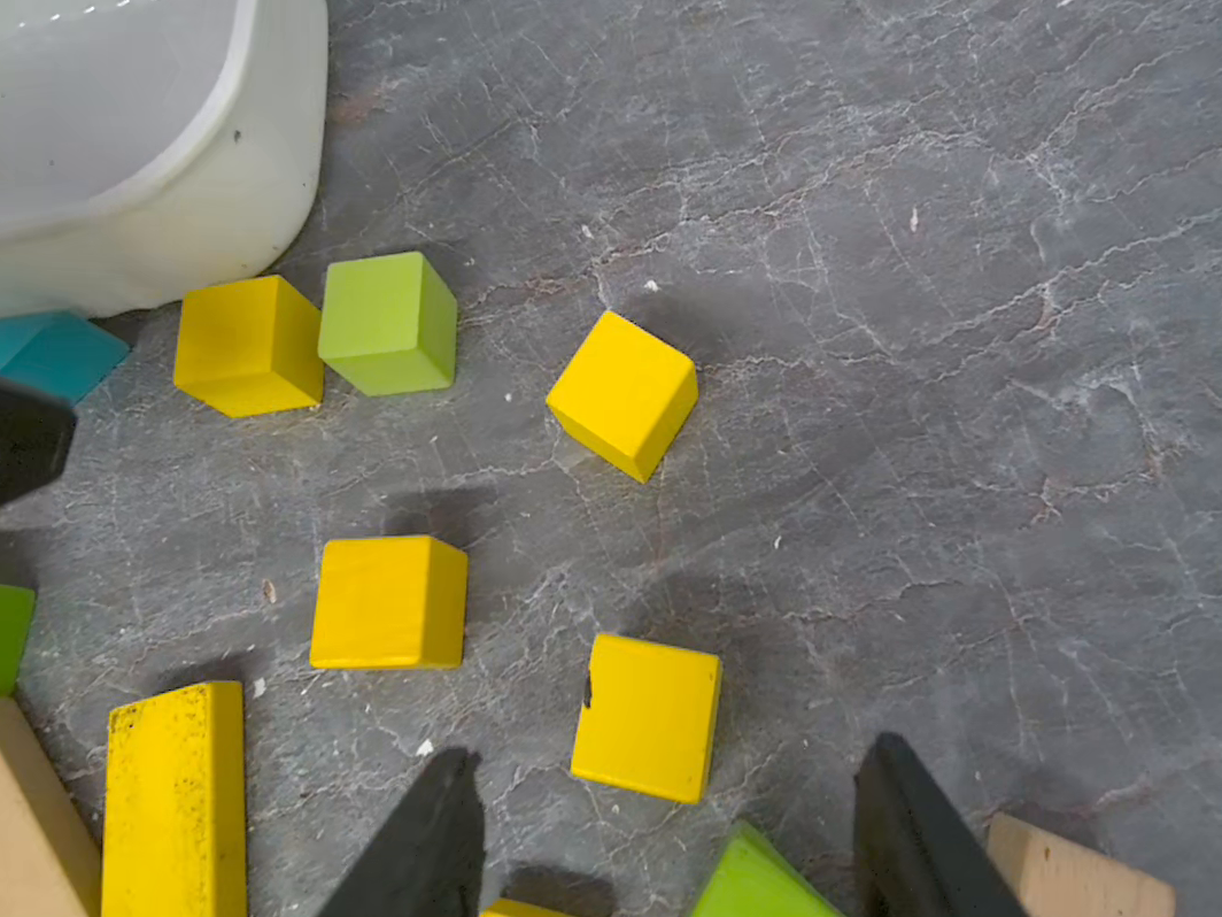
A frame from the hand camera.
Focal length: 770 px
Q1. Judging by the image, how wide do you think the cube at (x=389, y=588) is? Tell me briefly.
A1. roughly 1.5 inches

